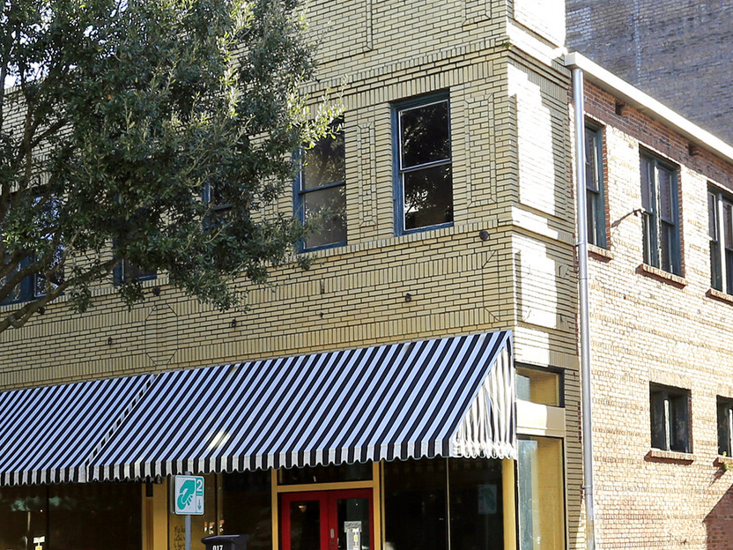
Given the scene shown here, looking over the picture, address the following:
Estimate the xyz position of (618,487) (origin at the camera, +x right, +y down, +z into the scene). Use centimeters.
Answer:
(345, 295, 2095)

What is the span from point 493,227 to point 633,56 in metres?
17.5

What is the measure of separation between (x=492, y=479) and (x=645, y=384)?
4.15 meters

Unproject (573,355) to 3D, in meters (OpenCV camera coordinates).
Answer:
(2.76, 1.09, 20.41)

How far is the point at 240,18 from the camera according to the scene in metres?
18.1

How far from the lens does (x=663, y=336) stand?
2314cm

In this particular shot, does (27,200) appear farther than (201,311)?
No

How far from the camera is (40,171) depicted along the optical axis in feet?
63.3

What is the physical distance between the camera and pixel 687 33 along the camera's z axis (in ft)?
113

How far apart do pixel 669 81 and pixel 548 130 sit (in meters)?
15.2

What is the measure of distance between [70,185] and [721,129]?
19771 mm

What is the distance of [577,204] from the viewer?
2052cm

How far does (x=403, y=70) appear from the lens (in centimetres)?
2018

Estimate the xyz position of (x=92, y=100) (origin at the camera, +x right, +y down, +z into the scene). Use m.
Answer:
(-3.15, -2.02, 16.77)

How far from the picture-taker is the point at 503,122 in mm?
19341

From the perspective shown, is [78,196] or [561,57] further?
[561,57]

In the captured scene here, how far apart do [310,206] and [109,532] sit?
6242mm

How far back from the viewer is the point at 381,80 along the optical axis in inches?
800

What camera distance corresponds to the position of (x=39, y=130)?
21161 mm

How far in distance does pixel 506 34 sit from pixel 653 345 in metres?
5.94

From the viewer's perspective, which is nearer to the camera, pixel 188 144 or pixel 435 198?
pixel 188 144
